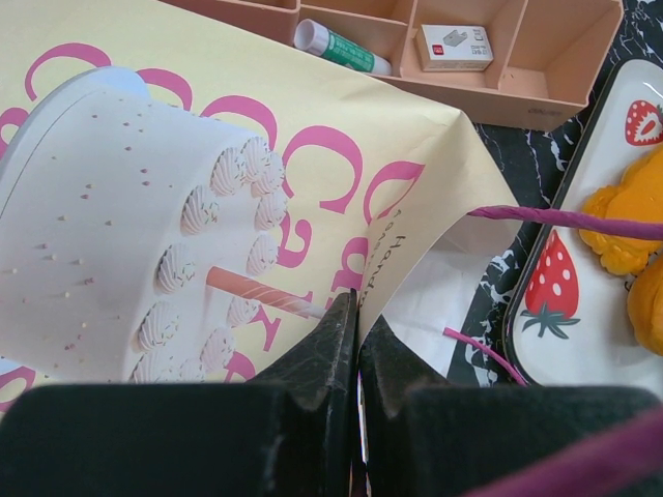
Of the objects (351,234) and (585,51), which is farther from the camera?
(585,51)

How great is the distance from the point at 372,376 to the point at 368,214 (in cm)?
10.6

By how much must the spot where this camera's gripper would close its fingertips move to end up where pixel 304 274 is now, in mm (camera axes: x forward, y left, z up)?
(27, 19, 10)

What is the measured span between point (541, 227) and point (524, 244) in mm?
22

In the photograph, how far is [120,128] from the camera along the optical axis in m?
0.138

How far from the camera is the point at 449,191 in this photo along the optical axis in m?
0.145

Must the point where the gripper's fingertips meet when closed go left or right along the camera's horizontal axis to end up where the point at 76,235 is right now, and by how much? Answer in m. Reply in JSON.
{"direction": "left", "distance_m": 0.080}

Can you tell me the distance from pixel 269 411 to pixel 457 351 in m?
0.300

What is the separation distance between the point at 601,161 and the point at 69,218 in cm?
41.1

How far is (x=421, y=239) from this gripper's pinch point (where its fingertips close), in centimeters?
3.3

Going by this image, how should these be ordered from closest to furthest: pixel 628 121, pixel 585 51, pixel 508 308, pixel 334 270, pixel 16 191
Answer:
pixel 16 191
pixel 334 270
pixel 508 308
pixel 585 51
pixel 628 121

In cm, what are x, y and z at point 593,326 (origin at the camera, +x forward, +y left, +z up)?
(33.9, -20.8, -6.2)

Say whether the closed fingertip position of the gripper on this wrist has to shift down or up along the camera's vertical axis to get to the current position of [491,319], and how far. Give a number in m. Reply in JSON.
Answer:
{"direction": "down", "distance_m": 0.033}

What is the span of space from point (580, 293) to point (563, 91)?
175 mm

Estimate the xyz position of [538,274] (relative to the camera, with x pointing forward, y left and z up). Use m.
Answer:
(0.335, -0.160, -0.021)

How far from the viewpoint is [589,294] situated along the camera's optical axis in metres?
0.346

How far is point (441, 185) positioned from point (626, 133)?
1.160 ft

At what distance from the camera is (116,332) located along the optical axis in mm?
131

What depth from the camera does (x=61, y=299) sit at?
0.129 metres

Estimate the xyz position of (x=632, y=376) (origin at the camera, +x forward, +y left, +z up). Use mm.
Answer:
(335, -239, -102)

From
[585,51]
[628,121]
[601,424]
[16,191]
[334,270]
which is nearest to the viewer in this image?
[601,424]

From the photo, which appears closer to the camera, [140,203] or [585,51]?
[140,203]

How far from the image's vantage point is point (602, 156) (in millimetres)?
385

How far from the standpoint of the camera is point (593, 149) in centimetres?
38.1

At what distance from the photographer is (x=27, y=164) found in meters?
0.130

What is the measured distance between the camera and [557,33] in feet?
1.140
